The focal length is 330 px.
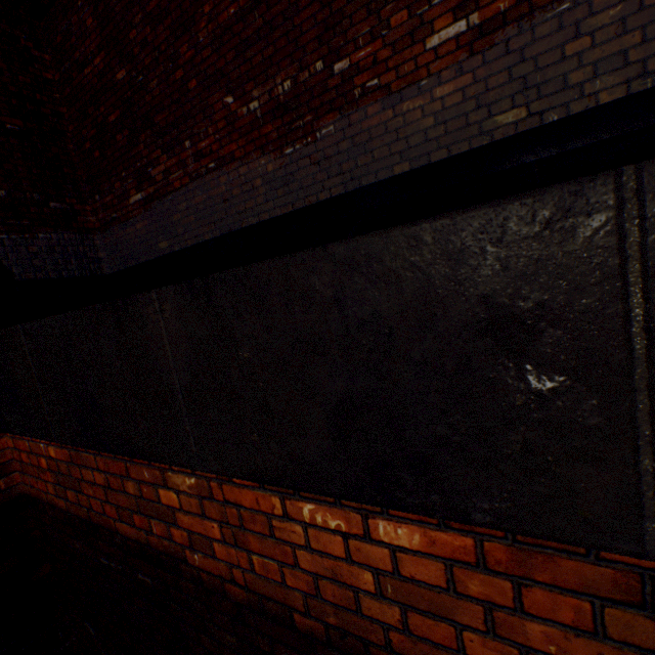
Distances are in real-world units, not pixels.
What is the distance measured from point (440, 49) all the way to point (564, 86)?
944 millimetres

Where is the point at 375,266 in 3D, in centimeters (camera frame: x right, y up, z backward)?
(11, 14, -73)

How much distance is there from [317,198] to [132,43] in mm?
3320

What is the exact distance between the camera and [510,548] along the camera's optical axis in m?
0.79

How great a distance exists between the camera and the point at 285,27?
10.1ft

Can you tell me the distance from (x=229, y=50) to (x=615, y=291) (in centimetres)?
432

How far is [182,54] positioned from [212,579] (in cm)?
494

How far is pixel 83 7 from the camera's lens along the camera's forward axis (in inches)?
172

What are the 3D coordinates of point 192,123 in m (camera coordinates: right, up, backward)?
(-1.59, 2.41, -3.87)

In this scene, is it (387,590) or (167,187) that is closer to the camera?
(387,590)

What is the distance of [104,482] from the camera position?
1822 millimetres

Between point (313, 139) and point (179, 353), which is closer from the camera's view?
point (179, 353)

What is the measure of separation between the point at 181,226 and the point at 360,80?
2.78 m

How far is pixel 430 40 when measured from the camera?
2.55 meters

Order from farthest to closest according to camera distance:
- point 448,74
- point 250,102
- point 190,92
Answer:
point 190,92, point 250,102, point 448,74

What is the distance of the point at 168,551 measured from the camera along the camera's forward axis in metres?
1.63

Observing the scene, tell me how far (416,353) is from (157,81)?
16.5 feet

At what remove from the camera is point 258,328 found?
0.94 metres

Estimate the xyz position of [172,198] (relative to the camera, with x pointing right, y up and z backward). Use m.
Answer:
(-2.03, 1.70, -4.30)

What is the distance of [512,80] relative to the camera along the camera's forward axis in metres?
2.36

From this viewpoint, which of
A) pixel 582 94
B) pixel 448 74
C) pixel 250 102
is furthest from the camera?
pixel 250 102

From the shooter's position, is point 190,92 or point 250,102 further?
point 190,92

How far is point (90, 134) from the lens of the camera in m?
4.86
